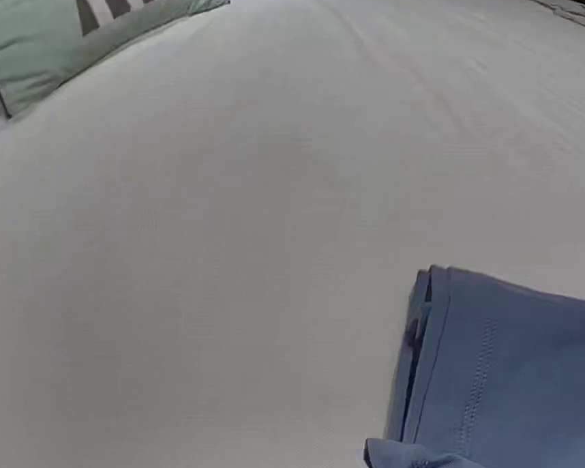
### Camera-to-surface at column 348, row 262 range? I need it in inches. Reply in plain English.
Somewhere near 7.6 in.

### How far off is the surface at column 534, row 71 from whoever took this picture? I need it in inches. Reply in plain English.
It's 15.3 in away.

### Is the surface at column 236, row 344 out past 4 in from the camera? (Y/N)
Y

### What is the depth value of the surface at column 184, row 160? I need it in inches. Reply in plain English.
It's about 10.8 in away.

### distance from the surface at column 348, row 262 to the surface at column 538, row 134? I need it in inches. Reply in plain English.
Estimated: 8.6 in.

